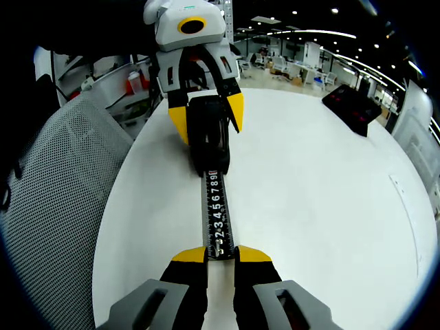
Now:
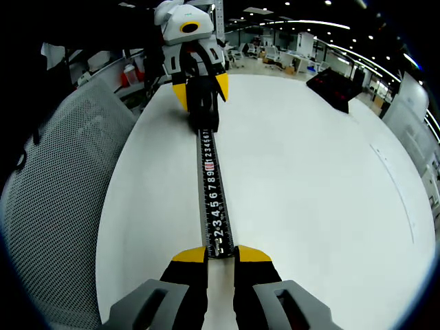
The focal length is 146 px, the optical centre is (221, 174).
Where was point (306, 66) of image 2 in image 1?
[313, 77]
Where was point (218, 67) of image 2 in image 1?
[231, 84]
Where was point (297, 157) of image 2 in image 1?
[321, 208]
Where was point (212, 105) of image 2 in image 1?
[221, 139]
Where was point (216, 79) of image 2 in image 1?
[227, 101]
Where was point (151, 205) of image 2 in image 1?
[146, 269]
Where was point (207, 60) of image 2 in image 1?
[217, 74]
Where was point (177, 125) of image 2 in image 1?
[177, 157]
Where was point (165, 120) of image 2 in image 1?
[163, 148]
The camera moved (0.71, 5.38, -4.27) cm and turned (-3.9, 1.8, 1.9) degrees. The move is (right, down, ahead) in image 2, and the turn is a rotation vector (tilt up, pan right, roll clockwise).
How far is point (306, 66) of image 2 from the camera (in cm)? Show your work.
Match in image 1: (313, 77)
Lens distortion: too large to triangulate
Depth by eye ≈ 267.1 cm
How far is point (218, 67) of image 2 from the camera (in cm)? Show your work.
Match in image 1: (231, 84)
Lens distortion: too large to triangulate
Depth by eye ≈ 18.8 cm
